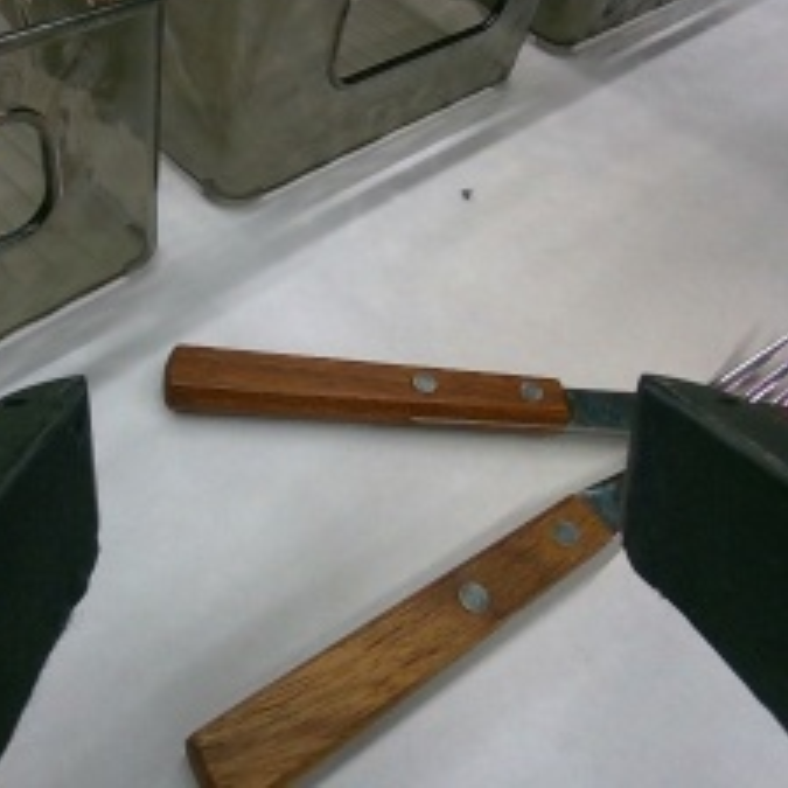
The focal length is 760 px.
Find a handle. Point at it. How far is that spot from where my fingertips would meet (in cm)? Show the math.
Where the fingertips would meet: at (365, 418), depth ≈ 11.4 cm
Handle: at (309, 712), depth ≈ 13.6 cm
Forward = object depth - fingertip depth = 13.6 - 11.4 = 2.2 cm
Right of the fingertips ≈ -0.8 cm
Down from the fingertips ≈ 5.4 cm
Straight-line distance = √(forward² + right² + down²) = √(2.2² + (-0.8)² + 5.4²) = 5.9 cm
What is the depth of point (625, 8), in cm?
33.7
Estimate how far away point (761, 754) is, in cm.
15.2
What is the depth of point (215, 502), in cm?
16.9
